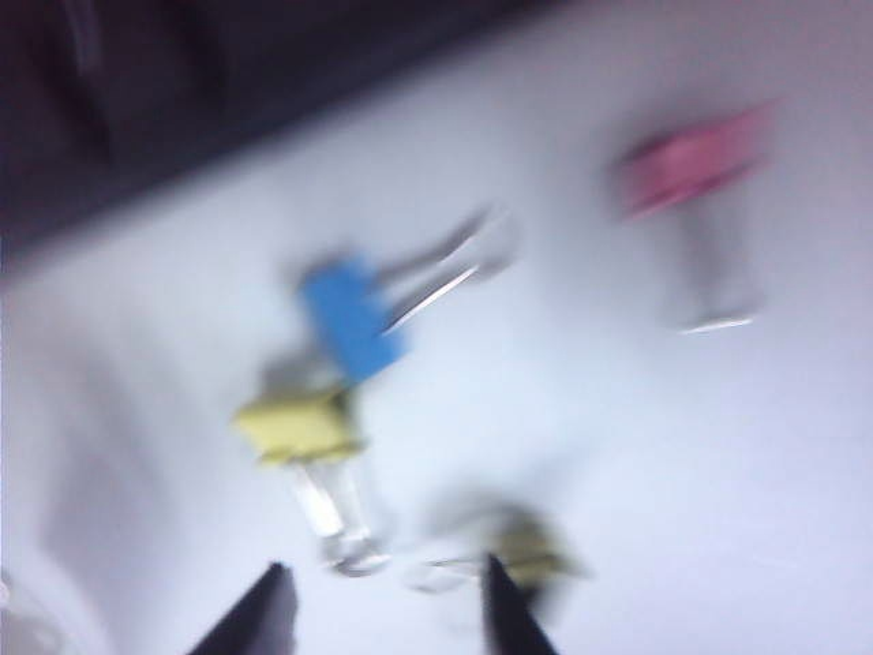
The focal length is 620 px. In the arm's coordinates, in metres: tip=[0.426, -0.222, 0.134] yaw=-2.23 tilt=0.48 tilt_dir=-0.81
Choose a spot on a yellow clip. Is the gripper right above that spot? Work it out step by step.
Yellow clip: at (307, 426)
Going straight down, the gripper lands at: (391, 485)
Offset right in the picture ≈ -0.017 m
Offset up in the picture ≈ 0.017 m
Picture right, in the arm's axes = (cos(yaw), sin(yaw)) = (cos(-2.23), sin(-2.23)) = (-0.612, -0.790)
Picture up, in the arm's axes = (-sin(yaw), cos(yaw)) = (0.790, -0.612)
Move = offset right * picture right + offset up * picture up = -0.017 * (-0.612, -0.790) + 0.017 * (0.790, -0.612) = (0.024, 0.003) m
New position = tip + move = (0.426, -0.222) + (0.024, 0.003) = (0.450, -0.219) m
Distance to move = sqrt(0.024^2 + 0.003^2) = 0.024 m
Lined up (within 0.02 m)? 0.024 >= 0.02, so no
